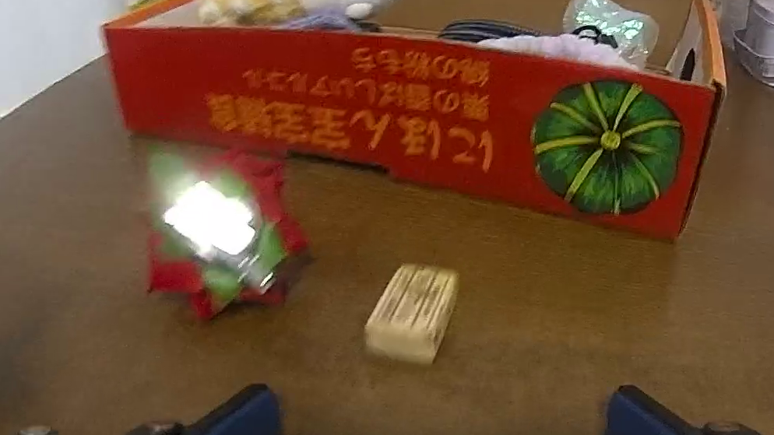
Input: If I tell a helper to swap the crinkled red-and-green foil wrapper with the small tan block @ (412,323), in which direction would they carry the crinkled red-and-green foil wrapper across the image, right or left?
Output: right
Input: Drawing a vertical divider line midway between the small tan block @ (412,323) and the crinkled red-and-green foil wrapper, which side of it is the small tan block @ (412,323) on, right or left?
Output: right
